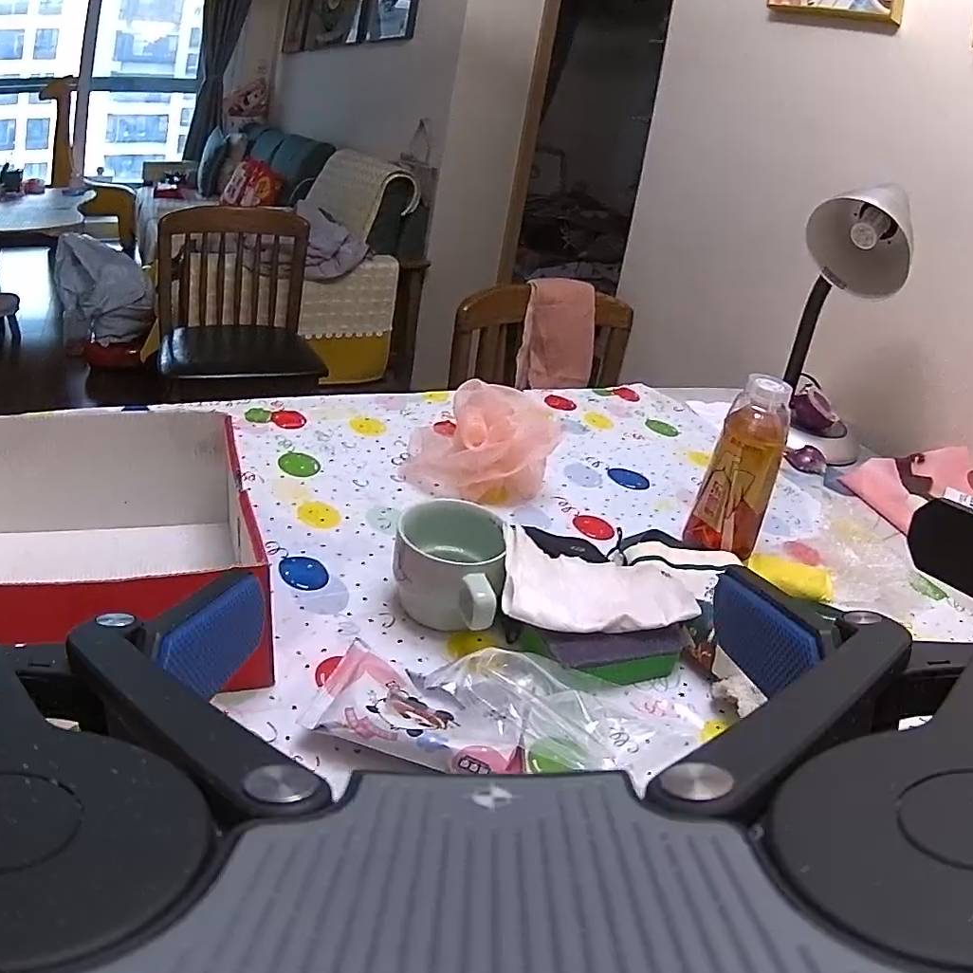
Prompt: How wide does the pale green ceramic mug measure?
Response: 79 mm

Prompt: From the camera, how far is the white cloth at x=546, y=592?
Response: 487 mm

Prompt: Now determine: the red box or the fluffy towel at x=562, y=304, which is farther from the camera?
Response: the fluffy towel

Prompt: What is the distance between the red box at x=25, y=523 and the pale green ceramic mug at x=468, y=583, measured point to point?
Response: 373 mm

